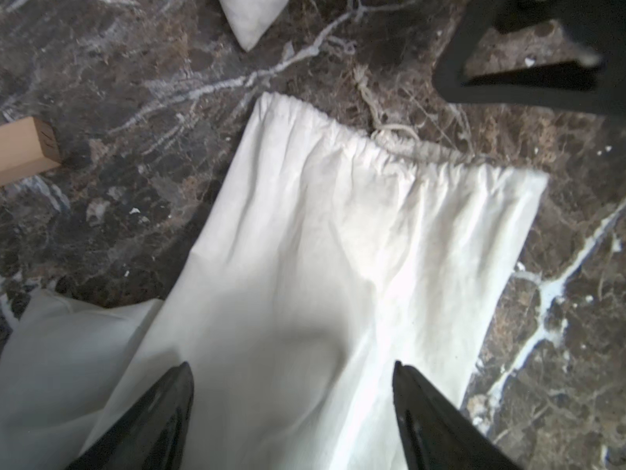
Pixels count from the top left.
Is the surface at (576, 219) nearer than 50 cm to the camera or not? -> yes
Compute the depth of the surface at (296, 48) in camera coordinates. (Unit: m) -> around 0.178 m
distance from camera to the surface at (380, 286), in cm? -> around 14.3 cm
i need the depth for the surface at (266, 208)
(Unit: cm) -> around 13.8 cm
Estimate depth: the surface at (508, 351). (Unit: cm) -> around 17.9 cm
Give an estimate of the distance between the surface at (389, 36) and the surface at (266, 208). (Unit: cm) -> around 15.1 cm
